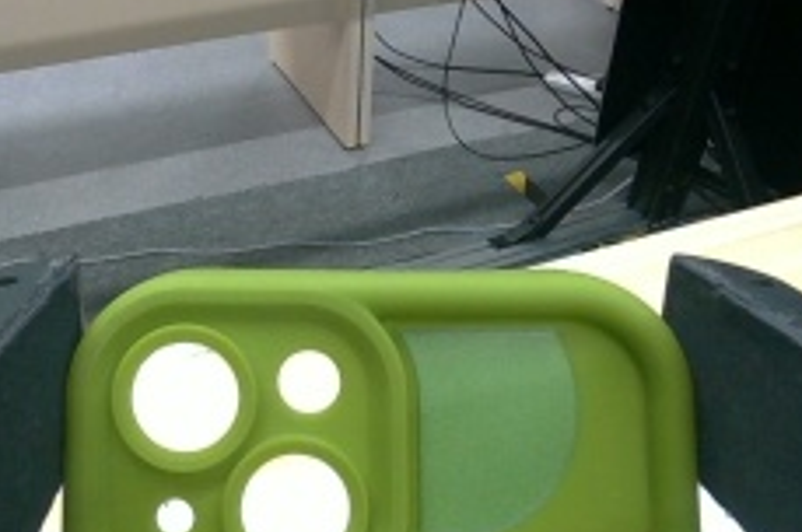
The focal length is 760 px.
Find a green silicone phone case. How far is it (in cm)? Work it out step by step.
Pixel: (415, 498)
Edge pixels: (68, 467), (691, 467)
Apparent size = 691 - 68 = 623 px
True size ≈ 7.2 cm
Distance = focal length × true size / apparent size = 760 × 7.2 / 623 = 8.8 cm
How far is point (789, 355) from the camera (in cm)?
7.7
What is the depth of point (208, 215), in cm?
160.2
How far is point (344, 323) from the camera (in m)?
0.087
